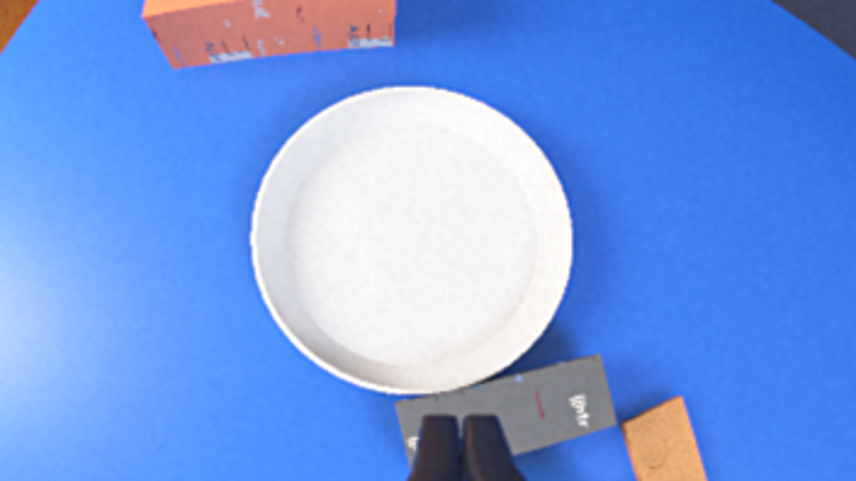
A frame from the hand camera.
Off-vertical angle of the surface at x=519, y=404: 90 deg
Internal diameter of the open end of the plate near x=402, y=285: 9.1 inches
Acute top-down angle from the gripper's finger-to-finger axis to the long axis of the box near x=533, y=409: 13 deg
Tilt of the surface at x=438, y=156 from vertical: 90 deg
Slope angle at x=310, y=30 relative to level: 90 deg
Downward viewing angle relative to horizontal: 73 deg
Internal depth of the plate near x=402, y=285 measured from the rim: 0.9 inches
